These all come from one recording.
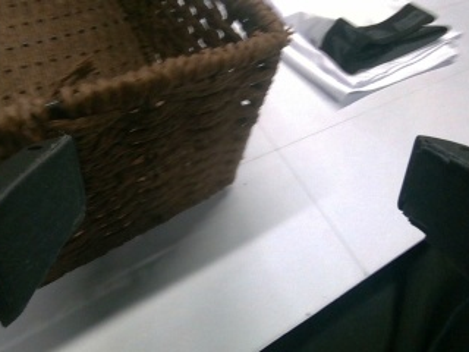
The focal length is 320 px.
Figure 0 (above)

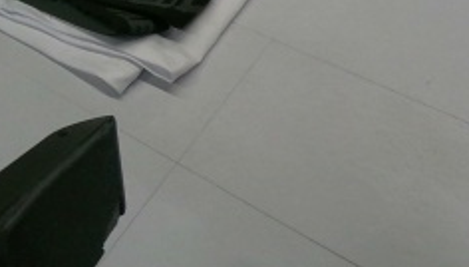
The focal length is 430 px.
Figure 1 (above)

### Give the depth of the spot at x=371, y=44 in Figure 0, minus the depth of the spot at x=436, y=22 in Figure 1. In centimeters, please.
4.2

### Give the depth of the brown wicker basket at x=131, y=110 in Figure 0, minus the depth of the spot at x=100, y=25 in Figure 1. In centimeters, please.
-15.3

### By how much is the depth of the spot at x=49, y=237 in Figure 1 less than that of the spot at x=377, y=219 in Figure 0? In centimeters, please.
16.1

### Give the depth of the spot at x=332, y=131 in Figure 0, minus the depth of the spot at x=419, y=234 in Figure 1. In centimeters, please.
7.7

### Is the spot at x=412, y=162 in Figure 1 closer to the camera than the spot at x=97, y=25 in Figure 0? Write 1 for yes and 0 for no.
1

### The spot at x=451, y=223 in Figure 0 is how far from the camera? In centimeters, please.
7.5

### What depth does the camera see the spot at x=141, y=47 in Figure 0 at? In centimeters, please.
26.4

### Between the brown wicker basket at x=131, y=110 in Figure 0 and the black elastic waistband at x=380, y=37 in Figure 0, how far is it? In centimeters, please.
29.1

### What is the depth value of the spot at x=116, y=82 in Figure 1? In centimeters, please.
24.3

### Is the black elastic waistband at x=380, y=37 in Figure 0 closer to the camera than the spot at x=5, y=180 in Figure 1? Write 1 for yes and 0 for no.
0

